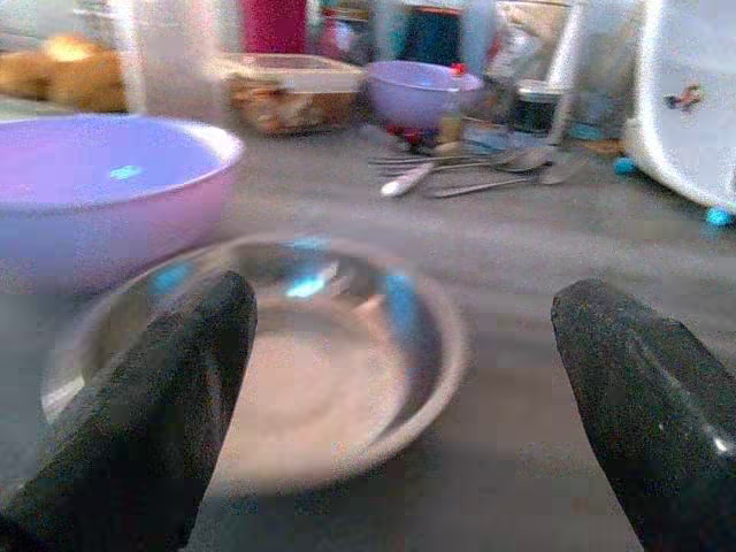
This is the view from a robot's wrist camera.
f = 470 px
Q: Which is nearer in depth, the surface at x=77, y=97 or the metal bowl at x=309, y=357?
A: metal bowl at x=309, y=357
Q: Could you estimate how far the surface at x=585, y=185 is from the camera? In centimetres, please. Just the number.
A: 43.0
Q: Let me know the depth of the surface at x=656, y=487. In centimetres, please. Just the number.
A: 6.6
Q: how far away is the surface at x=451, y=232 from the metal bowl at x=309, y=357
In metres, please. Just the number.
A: 0.168
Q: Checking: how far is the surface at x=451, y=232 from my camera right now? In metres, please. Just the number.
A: 0.329
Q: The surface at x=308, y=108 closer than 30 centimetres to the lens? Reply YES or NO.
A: NO
